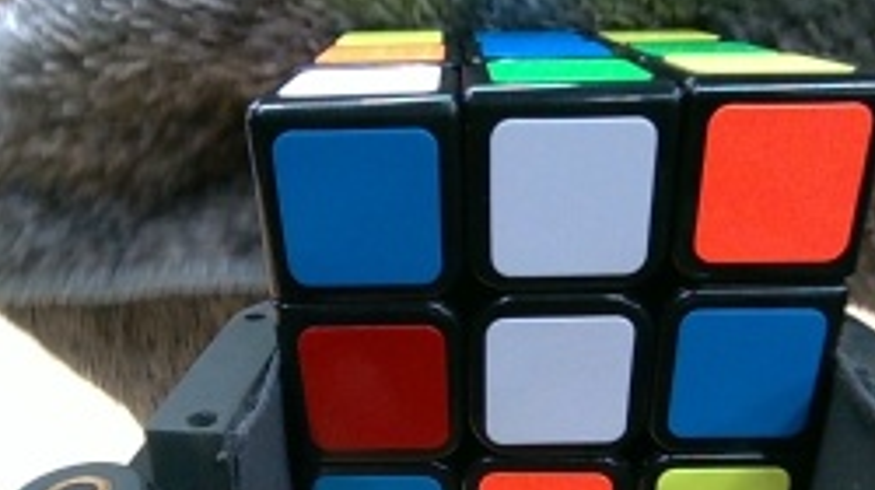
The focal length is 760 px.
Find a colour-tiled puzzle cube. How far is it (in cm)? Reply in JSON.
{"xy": [565, 201], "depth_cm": 7.4}
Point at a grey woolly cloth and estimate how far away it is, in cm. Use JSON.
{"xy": [78, 218], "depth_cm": 12.9}
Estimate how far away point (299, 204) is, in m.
0.074
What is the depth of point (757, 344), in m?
0.080
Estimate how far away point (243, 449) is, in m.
0.073
